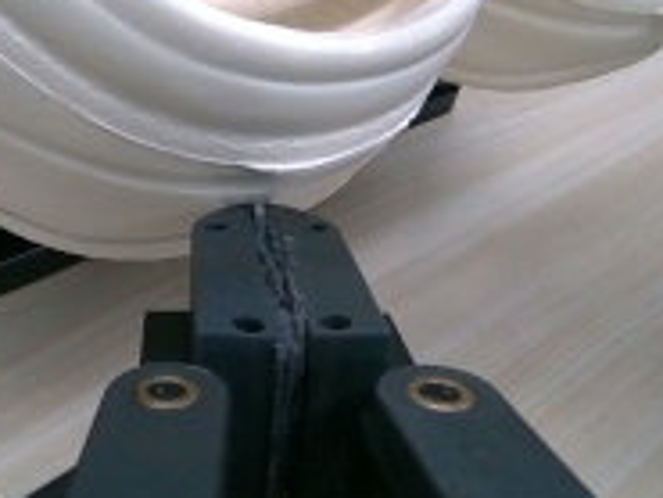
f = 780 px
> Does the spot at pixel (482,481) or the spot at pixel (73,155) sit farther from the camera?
spot at pixel (73,155)
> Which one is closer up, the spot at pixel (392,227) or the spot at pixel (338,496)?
spot at pixel (338,496)
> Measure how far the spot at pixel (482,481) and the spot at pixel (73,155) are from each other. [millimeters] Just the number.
59
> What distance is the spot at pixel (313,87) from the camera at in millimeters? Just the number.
94
